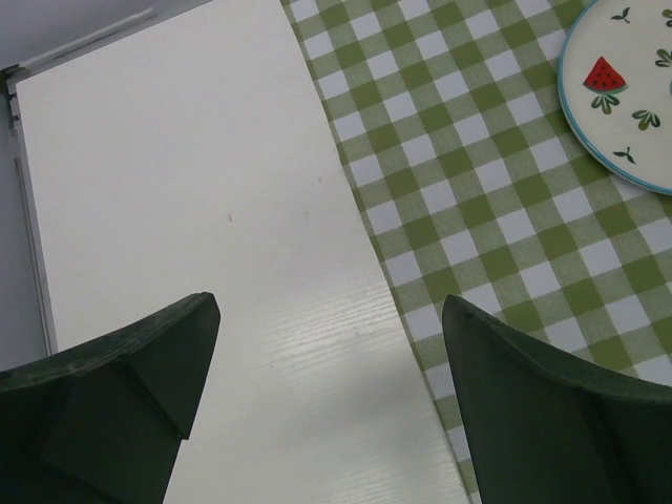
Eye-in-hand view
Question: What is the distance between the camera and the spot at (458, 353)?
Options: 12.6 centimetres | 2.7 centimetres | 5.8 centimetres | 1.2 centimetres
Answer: 12.6 centimetres

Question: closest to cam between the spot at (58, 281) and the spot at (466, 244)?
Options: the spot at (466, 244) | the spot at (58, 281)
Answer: the spot at (466, 244)

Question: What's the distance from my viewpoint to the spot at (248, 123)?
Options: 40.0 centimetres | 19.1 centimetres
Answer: 40.0 centimetres

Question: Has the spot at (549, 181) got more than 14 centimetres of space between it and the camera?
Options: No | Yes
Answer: Yes

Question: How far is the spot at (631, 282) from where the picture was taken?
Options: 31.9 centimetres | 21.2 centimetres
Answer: 31.9 centimetres

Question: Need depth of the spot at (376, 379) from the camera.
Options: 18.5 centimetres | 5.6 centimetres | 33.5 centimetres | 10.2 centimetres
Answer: 33.5 centimetres

